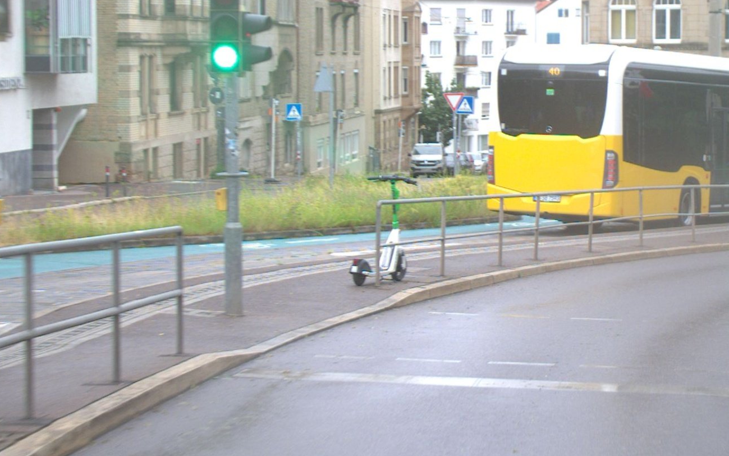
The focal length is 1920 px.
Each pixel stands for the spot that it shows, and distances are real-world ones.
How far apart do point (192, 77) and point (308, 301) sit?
2095 inches

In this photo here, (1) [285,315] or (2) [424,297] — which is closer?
(1) [285,315]

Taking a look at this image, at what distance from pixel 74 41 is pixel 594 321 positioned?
3776cm

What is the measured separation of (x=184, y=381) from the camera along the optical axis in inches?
474

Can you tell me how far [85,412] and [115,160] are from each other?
182ft

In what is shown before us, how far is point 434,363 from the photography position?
1422 centimetres

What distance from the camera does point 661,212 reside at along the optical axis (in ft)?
110

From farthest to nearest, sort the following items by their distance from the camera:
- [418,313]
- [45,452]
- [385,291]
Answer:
1. [385,291]
2. [418,313]
3. [45,452]

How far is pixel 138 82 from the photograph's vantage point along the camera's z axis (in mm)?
64373

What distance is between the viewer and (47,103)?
2140 inches

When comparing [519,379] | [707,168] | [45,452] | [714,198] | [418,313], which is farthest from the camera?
[707,168]

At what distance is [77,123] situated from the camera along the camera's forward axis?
199 ft

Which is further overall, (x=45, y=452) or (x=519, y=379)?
(x=519, y=379)

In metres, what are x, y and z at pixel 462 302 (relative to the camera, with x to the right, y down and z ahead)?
(1.03, 0.77, 20.14)

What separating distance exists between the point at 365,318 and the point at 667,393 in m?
5.69

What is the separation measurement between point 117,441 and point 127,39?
55282mm

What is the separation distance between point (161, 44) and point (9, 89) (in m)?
15.3

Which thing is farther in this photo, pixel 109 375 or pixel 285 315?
pixel 285 315

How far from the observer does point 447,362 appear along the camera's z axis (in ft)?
46.4

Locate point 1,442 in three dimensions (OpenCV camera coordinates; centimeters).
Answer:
(-167, 98, 891)

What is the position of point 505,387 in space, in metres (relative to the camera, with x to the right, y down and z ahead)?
(0.93, 1.04, 12.62)

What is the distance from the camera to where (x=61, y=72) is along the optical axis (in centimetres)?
5380

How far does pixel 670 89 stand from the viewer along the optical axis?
1499 inches
